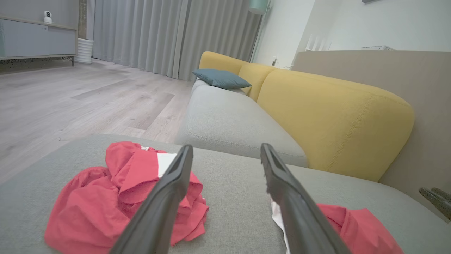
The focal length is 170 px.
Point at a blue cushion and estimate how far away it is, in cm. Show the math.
Position in the image: (221, 78)
Opposite edges: (192, 71), (251, 86)
Apparent size = √((251 - 192)² + (86 - 71)²) = 61 px
Actual size ≈ 65.1 cm
Distance = focal length × actual size / apparent size = 170 × 65.1 / 61 = 181.4 cm
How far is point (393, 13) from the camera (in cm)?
108.8
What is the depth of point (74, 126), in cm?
103.9
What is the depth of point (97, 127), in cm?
110.4
